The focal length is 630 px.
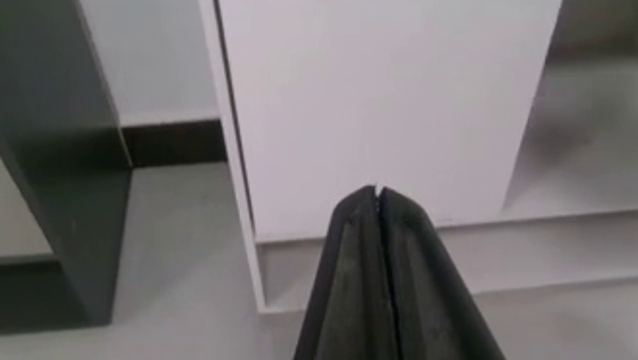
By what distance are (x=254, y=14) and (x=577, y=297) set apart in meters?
0.42

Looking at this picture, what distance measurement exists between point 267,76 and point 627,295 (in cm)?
42.5

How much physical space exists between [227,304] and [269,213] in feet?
0.49

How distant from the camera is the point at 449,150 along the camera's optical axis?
45.6 centimetres

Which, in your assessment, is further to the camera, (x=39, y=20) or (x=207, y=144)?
(x=207, y=144)

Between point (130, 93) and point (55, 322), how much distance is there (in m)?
0.24

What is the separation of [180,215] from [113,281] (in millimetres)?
101

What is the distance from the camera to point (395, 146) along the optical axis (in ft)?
1.47

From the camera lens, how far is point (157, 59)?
63.4cm

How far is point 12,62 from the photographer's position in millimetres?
438

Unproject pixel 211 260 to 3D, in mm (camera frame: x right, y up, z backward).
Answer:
(-106, -80, -625)

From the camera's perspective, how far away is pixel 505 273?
594 millimetres

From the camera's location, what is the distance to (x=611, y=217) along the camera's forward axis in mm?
623

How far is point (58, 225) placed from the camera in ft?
1.59

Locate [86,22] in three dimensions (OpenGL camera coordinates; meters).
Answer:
(-0.216, 0.145, -0.603)

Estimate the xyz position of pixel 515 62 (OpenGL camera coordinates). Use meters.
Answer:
(0.124, 0.074, -0.409)

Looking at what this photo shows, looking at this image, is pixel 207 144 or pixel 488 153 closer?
pixel 488 153

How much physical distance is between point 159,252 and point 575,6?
1.559ft

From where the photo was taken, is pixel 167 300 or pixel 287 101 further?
pixel 167 300

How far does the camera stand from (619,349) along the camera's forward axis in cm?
55.9

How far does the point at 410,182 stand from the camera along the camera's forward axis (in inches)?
18.75
